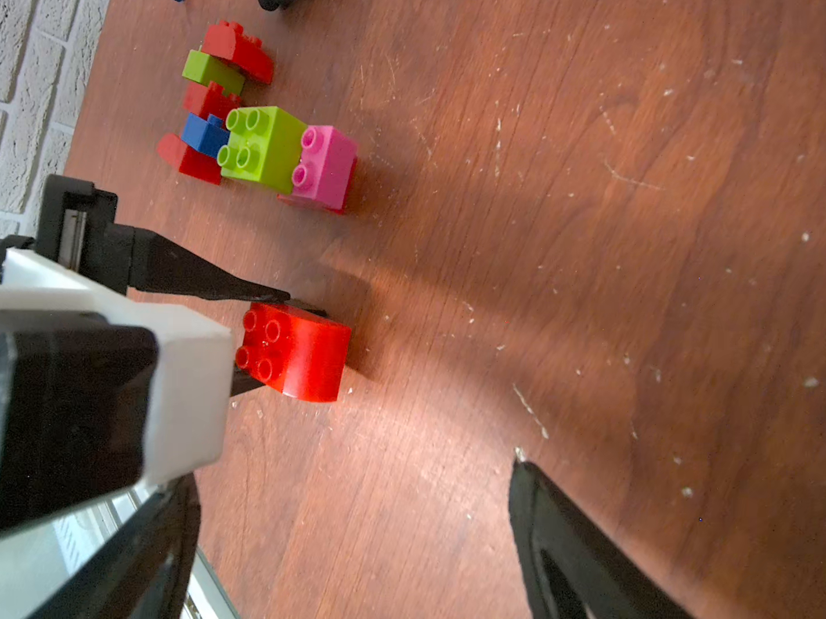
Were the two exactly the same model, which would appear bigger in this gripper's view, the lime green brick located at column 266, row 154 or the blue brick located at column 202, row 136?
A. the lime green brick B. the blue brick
A. the lime green brick

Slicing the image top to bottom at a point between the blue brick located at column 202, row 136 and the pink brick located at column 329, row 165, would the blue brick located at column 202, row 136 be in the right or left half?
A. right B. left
B. left

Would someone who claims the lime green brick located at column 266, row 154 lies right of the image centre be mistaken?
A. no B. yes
B. yes

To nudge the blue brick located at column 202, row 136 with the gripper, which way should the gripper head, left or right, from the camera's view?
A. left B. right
A. left

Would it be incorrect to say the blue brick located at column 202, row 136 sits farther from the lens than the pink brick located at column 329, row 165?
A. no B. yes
A. no

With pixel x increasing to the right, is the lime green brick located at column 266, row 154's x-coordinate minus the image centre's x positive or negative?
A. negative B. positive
A. negative

